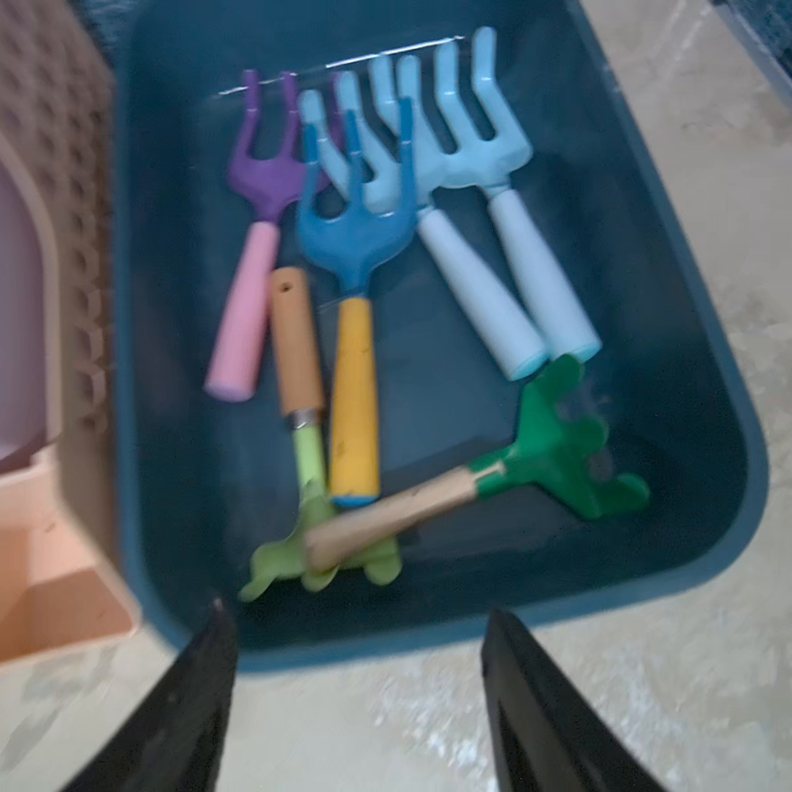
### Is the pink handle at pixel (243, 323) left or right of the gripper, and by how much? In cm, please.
That's 6.9 centimetres to the left.

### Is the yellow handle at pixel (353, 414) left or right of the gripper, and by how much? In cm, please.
That's 0.6 centimetres to the left.

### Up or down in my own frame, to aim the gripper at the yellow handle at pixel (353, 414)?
The gripper should go down.

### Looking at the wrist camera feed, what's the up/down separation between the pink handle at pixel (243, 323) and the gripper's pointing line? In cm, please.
Roughly 0.9 centimetres up.

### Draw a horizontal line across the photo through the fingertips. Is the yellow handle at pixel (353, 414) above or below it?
The yellow handle at pixel (353, 414) appears above the fingertips in the photo.

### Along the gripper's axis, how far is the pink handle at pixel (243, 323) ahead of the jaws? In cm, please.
That'd be 17.8 centimetres.

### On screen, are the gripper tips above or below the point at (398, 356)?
The gripper tips appear below the point at (398, 356) in the image.

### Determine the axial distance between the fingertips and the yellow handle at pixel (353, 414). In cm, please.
Around 13.6 centimetres forward.

